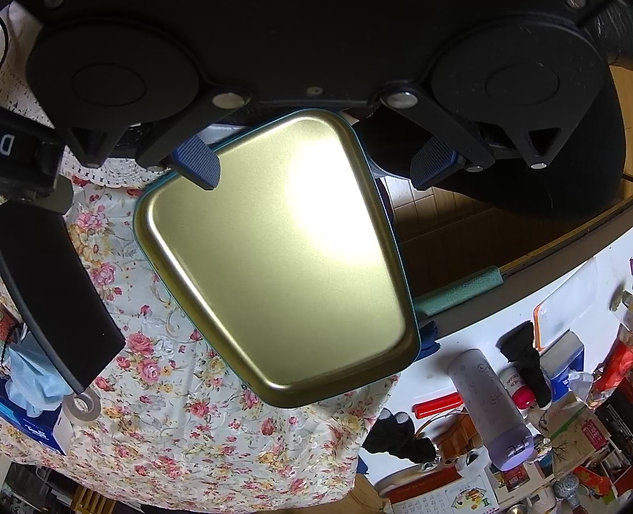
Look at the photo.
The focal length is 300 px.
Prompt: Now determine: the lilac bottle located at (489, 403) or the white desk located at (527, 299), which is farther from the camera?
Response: the white desk

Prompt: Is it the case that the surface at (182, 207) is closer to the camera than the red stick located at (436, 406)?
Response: yes

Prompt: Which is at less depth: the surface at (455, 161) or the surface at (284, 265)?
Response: the surface at (455, 161)

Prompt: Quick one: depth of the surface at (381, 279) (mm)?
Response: 289 millimetres

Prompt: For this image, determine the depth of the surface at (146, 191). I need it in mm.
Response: 210 millimetres

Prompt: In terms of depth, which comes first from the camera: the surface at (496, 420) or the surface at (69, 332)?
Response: the surface at (69, 332)

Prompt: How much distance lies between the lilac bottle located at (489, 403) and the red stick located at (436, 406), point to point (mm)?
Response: 132 millimetres

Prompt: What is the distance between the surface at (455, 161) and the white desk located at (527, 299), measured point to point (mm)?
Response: 368 millimetres

